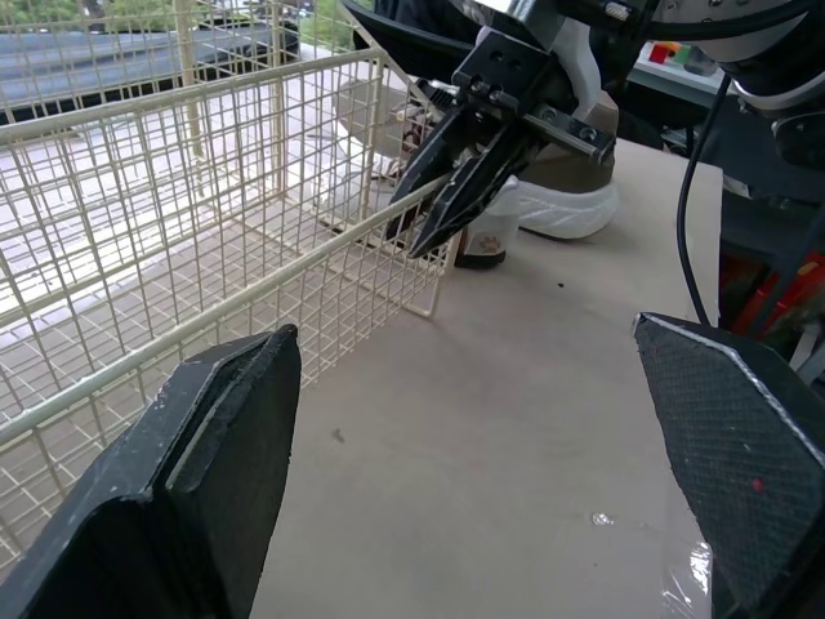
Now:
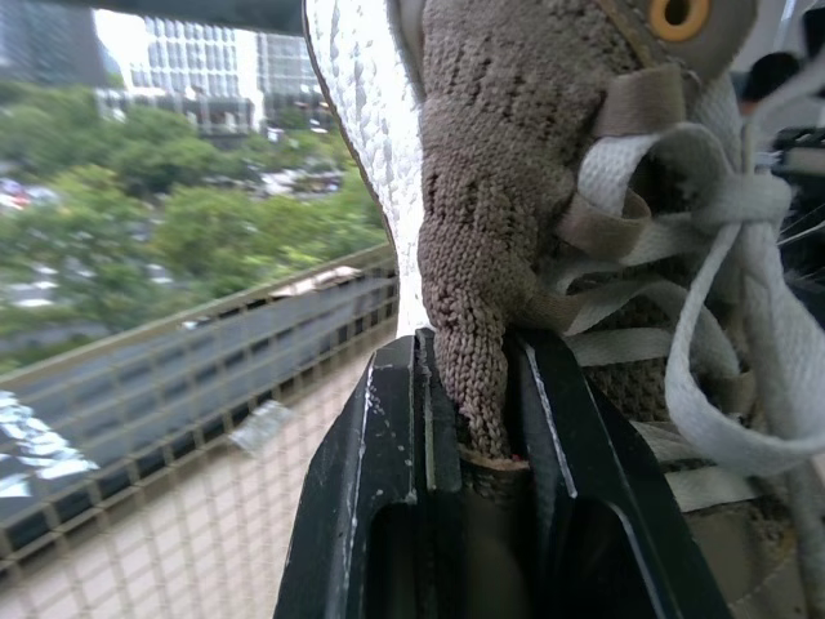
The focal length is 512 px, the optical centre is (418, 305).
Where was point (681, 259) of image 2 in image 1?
out of view
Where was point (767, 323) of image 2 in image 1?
out of view
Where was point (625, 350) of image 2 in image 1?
out of view
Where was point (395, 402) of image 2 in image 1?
on the gripper
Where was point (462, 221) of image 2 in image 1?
out of view
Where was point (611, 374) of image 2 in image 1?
out of view
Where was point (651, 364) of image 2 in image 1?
out of view
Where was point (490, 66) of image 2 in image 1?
out of view
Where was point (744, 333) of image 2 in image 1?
out of view
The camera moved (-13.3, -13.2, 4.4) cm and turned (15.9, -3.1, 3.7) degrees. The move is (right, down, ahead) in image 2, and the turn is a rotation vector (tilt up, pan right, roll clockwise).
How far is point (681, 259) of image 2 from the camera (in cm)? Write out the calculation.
In image 1: out of view, so can't triangulate
Estimated depth ≈ 8.8 cm
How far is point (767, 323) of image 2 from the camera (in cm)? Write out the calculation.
In image 1: out of view, so can't triangulate
Estimated depth ≈ 8.6 cm
